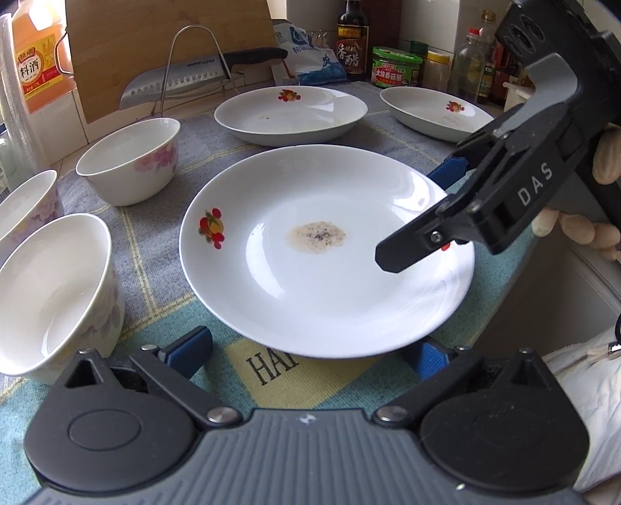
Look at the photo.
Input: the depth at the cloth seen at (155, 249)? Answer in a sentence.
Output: In this image, the depth of the cloth seen at (155, 249) is roughly 19.4 centimeters.
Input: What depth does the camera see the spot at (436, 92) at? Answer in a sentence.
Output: In this image, the depth of the spot at (436, 92) is roughly 39.1 centimeters.
